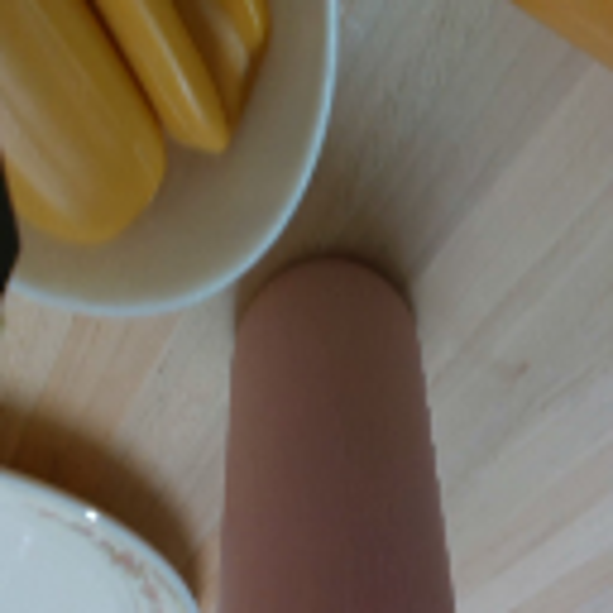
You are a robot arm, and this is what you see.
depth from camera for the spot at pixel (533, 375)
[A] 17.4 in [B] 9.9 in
B

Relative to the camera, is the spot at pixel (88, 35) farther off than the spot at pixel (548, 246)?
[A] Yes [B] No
B

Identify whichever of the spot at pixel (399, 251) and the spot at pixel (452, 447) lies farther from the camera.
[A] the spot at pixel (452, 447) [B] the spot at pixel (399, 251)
A

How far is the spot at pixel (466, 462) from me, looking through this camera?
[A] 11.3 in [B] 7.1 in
A

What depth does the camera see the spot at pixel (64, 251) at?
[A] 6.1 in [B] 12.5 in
A

